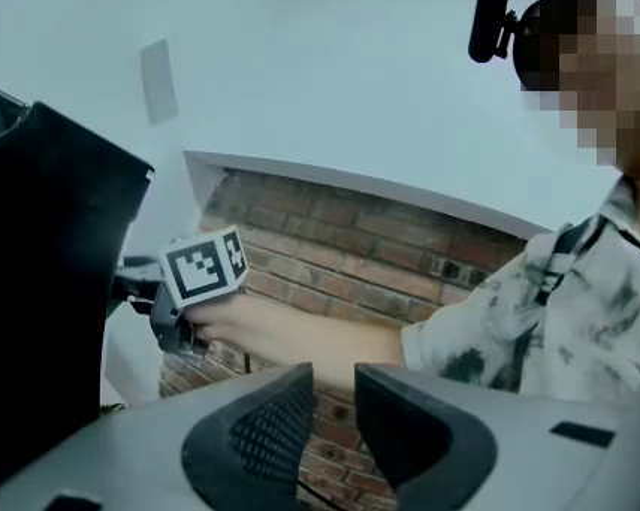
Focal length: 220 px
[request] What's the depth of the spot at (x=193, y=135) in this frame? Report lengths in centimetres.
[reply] 55.3 cm
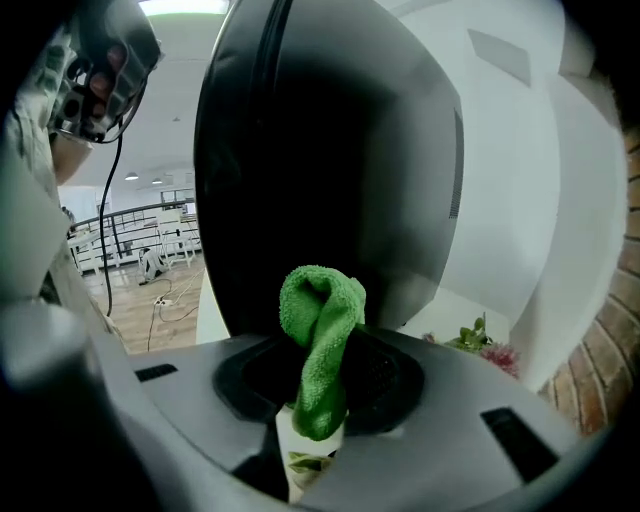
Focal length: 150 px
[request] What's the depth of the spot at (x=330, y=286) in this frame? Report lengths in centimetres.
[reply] 8.6 cm
